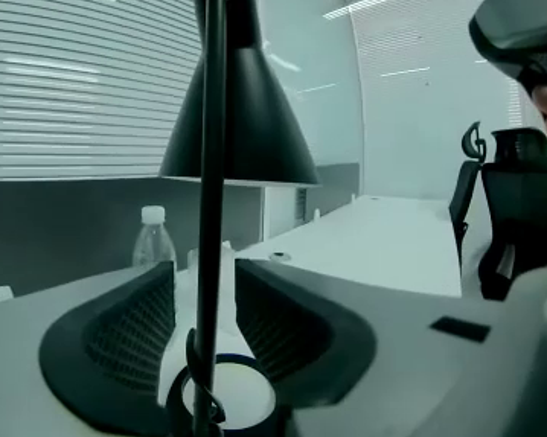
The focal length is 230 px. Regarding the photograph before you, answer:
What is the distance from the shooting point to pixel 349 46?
137.3 centimetres

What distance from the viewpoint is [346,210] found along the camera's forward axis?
127.1 cm

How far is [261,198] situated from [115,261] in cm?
48.4

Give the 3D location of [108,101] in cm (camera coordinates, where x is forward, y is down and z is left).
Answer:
(33.6, -22.5, 32.3)

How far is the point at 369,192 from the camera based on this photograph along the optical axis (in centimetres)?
175.6

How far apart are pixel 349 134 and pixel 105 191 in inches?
55.28

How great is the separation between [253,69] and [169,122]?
444 mm

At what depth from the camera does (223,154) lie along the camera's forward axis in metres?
0.101

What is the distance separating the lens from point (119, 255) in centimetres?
41.6

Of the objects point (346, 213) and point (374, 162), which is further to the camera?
point (374, 162)

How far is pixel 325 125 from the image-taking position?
1.110 meters

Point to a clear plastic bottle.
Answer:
(154, 239)

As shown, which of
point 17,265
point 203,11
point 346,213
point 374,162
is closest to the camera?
point 203,11

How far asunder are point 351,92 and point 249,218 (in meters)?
1.215

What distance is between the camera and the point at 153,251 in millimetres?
266

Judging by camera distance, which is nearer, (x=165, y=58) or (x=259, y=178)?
(x=259, y=178)

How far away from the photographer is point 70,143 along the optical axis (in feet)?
0.985

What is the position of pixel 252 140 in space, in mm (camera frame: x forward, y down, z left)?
(114, -39, 10)

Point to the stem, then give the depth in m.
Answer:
[212, 221], 0.106 m
